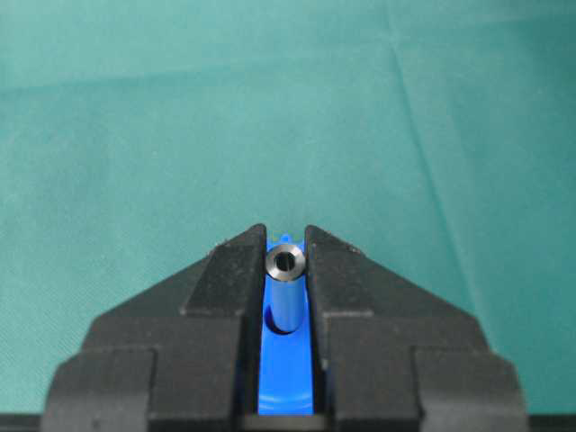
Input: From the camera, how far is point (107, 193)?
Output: 11.3 in
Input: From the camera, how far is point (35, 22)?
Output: 13.5 in
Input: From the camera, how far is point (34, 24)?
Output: 13.4 in
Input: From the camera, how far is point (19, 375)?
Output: 9.7 in
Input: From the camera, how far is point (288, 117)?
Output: 12.1 in
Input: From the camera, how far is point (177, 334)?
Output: 3.5 in
